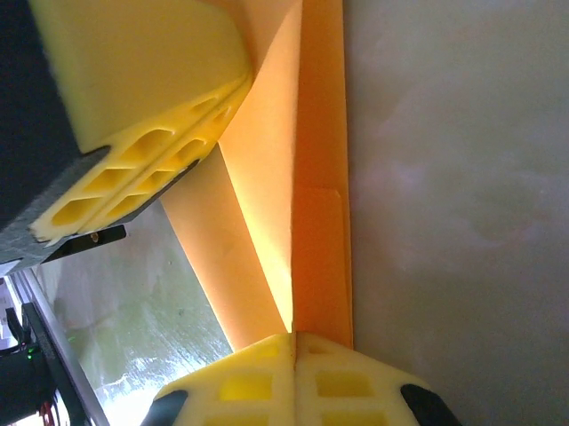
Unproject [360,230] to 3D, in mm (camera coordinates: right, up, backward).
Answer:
(17, -4, -81)

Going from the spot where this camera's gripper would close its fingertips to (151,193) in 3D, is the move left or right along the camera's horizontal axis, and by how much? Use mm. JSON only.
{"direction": "left", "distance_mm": 41}

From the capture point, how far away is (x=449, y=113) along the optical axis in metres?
0.07

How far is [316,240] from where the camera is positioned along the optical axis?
8.2 centimetres

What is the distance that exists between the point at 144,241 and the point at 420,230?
136mm

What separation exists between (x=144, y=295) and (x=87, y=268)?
9.3cm

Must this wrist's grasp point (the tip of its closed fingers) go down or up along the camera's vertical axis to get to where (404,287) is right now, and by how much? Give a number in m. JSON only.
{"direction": "up", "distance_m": 0.021}

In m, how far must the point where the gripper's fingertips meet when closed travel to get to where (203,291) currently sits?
0.05

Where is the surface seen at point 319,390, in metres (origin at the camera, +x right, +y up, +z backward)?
(0.006, -0.035, -0.068)

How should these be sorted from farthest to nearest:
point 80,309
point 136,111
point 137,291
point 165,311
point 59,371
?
point 59,371 > point 80,309 > point 137,291 > point 165,311 > point 136,111

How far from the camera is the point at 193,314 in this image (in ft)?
0.45

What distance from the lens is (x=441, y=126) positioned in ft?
0.22

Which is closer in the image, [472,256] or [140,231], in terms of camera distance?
[472,256]

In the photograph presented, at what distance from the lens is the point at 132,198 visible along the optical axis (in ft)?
0.32

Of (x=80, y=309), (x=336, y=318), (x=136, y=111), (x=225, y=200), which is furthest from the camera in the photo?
(x=80, y=309)

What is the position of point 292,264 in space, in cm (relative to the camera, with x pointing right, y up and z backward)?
(0.1, -1.2, -8.5)

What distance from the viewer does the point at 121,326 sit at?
0.20 meters

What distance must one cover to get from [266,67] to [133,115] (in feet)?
0.11

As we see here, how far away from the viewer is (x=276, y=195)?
3.45 inches

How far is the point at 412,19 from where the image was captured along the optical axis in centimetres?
6.8

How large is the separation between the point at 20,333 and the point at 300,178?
1.383 ft

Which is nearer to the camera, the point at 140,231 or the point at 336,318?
the point at 336,318

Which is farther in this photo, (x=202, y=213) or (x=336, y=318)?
(x=202, y=213)

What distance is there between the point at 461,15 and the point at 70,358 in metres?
0.36

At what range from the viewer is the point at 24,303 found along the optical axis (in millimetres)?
398

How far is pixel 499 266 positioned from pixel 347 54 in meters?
0.06

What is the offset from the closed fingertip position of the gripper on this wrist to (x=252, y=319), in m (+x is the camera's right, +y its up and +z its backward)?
(-0.012, 0.003, -0.016)
